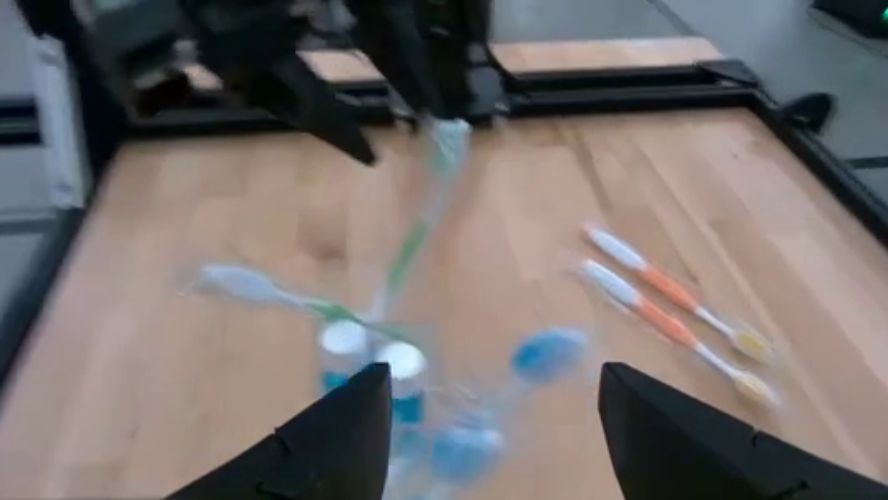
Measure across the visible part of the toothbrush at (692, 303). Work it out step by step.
Physical size ≈ 17.8 cm
Edge pixels: (584, 230), (771, 357)
Apparent size = √((771 − 584)² + (357 − 230)²) = 226 px
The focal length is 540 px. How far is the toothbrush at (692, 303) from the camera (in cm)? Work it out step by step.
Distance = focal length × physical size ÷ apparent size = 540 × 17.8 ÷ 226 = 42.5 cm
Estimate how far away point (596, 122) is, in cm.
60.5
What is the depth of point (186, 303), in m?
0.419
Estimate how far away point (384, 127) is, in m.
0.588
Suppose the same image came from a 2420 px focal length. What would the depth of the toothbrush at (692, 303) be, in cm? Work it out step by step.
Distance = focal length × physical size ÷ apparent size = 2420 × 17.8 ÷ 226 = 190.6 cm
